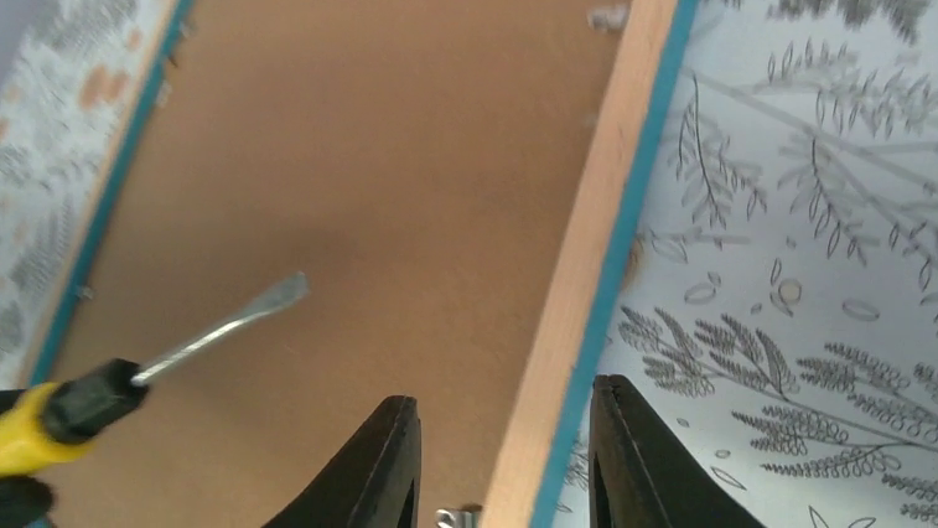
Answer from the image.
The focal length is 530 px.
**Is the brown backing board near (361, 155) on the gripper's right or left side?**
left

**the 3d offset from hand to the screwdriver in hand frame
[centimetres] Number only. Use signs: + is left and up and forward.**
[+9.9, -2.0, +1.3]

**How far ahead of the fingertips is the brown backing board near (361, 155), measured along the gripper's pointing direction in centimetres? Number only.**
15.0

